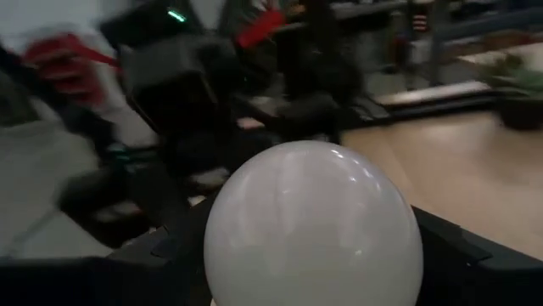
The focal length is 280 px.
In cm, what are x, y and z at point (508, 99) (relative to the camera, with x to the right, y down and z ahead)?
(37.3, -8.7, 43.6)

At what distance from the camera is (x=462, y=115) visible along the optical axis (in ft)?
1.792

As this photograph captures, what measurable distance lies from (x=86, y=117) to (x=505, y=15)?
2.293 metres

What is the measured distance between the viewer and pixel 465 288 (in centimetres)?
6.1

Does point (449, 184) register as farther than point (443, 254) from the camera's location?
Yes

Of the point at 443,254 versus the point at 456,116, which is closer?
the point at 443,254

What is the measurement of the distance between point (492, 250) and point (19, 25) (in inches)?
223.09

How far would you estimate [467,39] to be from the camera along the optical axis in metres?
1.862

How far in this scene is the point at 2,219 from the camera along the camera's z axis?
2.270 m

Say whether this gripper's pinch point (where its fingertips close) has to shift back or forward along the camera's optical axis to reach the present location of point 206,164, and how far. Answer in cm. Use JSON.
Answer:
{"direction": "forward", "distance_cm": 7.5}

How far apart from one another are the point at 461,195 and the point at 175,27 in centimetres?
37.6

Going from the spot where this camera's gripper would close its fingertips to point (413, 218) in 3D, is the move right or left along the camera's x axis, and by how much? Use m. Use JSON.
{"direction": "right", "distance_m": 0.027}

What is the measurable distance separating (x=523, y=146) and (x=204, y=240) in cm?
52.1

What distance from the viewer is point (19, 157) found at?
3736 mm

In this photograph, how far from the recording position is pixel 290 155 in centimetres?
8.0

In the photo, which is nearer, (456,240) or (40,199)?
(456,240)

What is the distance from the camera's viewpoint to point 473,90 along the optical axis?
57.6cm

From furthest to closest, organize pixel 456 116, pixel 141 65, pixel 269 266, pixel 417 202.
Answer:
1. pixel 456 116
2. pixel 417 202
3. pixel 141 65
4. pixel 269 266

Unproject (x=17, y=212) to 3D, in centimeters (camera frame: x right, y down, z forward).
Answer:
(-218.9, 49.4, 233.5)

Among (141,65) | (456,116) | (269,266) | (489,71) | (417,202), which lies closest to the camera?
(269,266)

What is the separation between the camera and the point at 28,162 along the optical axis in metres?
3.483

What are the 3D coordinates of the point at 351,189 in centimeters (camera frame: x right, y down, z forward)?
(2.0, 0.9, 7.1)

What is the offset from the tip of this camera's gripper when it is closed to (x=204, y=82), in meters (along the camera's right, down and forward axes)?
(-0.054, -0.062, 0.060)

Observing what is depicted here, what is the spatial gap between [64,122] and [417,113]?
79.5 centimetres

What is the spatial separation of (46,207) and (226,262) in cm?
298.6

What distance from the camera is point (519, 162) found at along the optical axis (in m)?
0.383

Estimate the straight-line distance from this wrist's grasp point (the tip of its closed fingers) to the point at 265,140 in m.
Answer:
0.073
